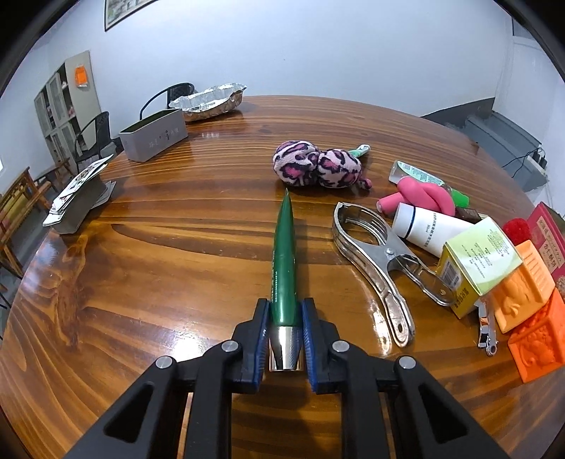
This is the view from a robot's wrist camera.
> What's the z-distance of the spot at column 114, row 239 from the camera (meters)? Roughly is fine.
~0.17 m
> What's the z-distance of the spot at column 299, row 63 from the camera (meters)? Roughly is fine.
~1.23 m
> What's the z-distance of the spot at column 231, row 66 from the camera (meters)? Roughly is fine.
~1.30 m
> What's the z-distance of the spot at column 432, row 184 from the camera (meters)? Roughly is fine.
~0.15 m
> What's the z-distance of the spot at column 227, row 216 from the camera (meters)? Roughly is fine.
~0.19 m
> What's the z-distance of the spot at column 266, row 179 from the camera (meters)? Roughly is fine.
~0.22 m
